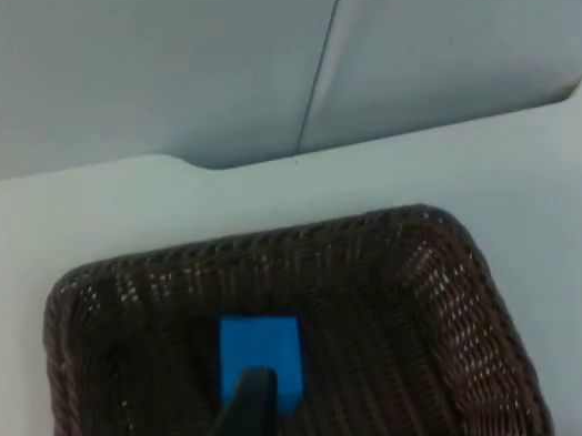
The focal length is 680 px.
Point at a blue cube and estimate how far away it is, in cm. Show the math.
Position in the image: (258, 353)
Edges: (220, 364), (301, 364)
Apparent size = 301 - 220 = 81 px
Actual size ≈ 5.0 cm
Distance from the camera = focal length × actual size / apparent size = 680 × 5.0 / 81 = 42.0 cm
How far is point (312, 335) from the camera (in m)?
0.488
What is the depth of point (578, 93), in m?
0.644
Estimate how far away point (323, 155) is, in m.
0.581
